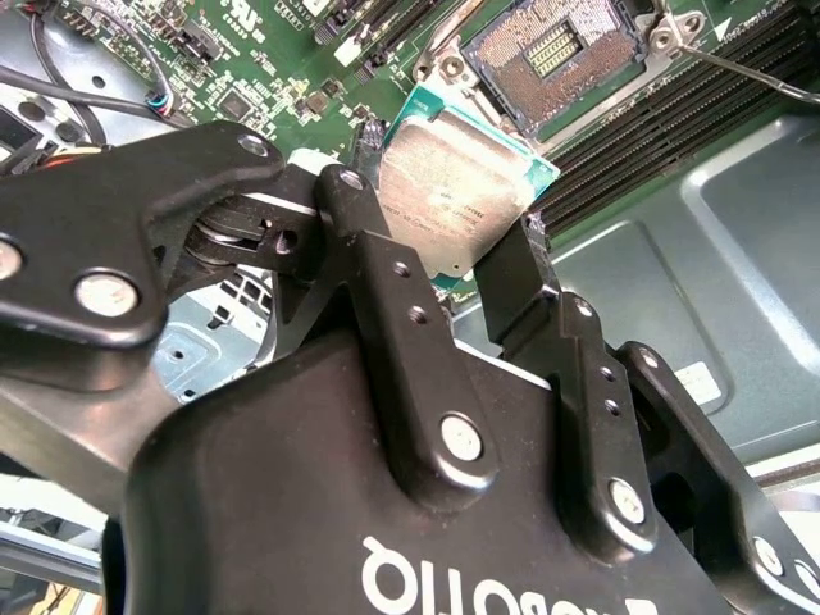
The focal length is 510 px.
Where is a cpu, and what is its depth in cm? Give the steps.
Pixel: (455, 194)
Edges: (392, 126), (503, 231)
Size in the image = √((503 - 392)² + (231 - 126)²) = 153 px
True size ≈ 4.5 cm
Distance = focal length × true size / size in the image = 510 × 4.5 / 153 = 15.0 cm
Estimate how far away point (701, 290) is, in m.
0.206
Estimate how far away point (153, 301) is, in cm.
6.5
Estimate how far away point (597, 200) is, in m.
0.255
